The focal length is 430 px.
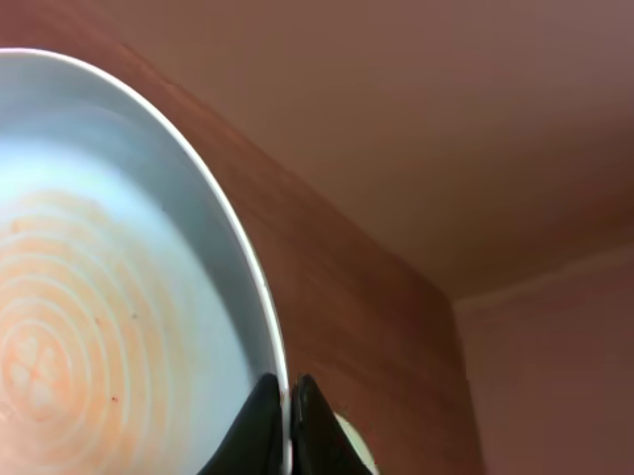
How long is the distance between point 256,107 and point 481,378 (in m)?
0.606

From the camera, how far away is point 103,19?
0.418 meters

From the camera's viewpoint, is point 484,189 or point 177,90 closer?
point 177,90

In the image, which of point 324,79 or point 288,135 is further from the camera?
point 288,135

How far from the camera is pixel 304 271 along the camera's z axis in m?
0.534

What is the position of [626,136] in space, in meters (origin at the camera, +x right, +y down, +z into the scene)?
(0.383, -0.126, 0.556)

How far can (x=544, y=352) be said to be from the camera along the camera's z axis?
0.741 m

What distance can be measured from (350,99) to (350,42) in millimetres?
69

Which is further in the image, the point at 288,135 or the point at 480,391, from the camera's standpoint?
the point at 480,391

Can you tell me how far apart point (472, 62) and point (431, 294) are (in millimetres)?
462

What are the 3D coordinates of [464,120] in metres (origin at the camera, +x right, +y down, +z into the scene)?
(0.176, -0.141, 0.529)

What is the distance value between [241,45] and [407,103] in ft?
0.659

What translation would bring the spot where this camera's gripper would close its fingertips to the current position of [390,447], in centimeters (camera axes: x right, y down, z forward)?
(9.5, 22.1, 43.1)

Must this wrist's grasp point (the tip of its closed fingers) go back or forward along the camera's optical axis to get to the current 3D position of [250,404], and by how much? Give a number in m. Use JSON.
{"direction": "back", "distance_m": 0.020}

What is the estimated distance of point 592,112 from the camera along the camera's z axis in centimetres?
52.5

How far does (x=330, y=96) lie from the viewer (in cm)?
49.9

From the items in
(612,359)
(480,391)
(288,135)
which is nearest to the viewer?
(288,135)

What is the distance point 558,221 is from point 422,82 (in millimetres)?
355

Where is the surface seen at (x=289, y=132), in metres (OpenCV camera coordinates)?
(-0.035, -0.132, 0.538)

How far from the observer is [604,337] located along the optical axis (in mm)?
703

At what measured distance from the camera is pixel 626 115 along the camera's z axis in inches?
20.88

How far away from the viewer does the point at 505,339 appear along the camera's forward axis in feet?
2.574

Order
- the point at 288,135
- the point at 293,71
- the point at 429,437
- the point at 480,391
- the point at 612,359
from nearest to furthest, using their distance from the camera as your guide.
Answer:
1. the point at 293,71
2. the point at 288,135
3. the point at 429,437
4. the point at 612,359
5. the point at 480,391

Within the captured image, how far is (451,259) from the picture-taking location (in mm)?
764

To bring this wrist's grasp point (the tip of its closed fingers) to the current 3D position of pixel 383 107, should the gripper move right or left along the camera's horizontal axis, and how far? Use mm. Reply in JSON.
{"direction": "right", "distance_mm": 85}

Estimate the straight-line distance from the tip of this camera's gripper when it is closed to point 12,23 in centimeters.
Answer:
41.7

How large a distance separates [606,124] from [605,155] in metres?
0.054
